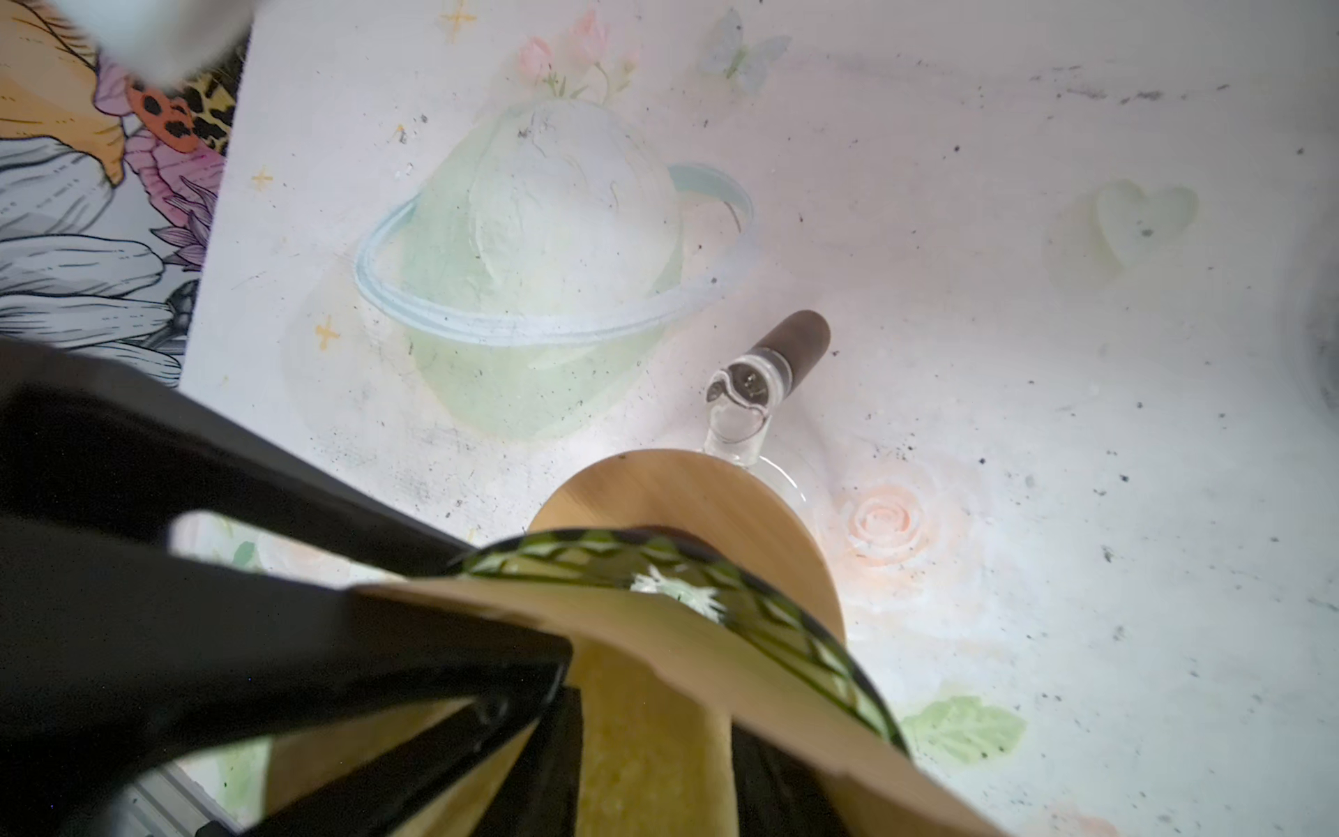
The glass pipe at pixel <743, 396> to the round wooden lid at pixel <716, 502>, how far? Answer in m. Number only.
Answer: 0.03
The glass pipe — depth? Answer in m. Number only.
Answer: 0.14
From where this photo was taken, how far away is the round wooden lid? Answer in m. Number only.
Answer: 0.13
